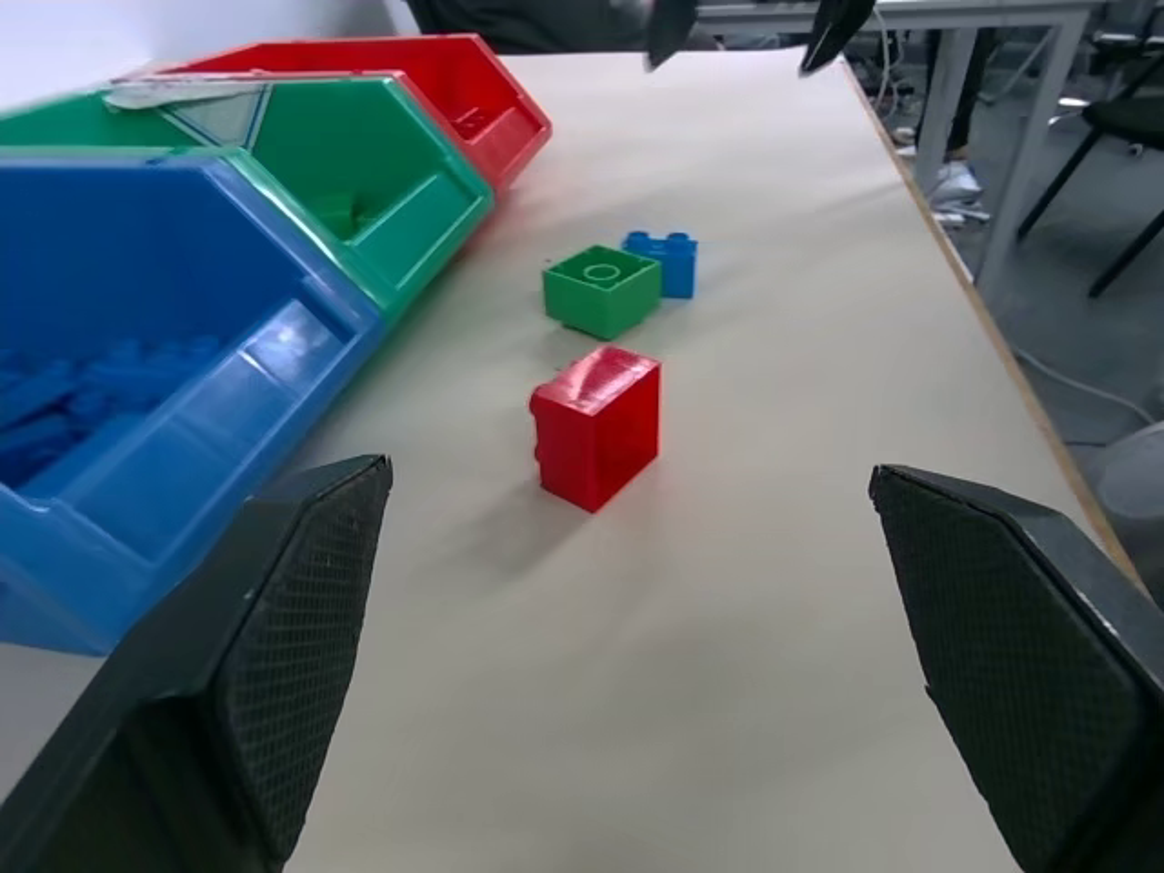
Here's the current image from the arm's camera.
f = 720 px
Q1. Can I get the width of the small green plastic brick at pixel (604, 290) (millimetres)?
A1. 44 millimetres

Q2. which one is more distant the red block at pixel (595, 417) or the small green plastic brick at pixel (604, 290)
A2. the small green plastic brick

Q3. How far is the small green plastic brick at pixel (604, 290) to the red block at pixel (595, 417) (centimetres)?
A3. 10 centimetres

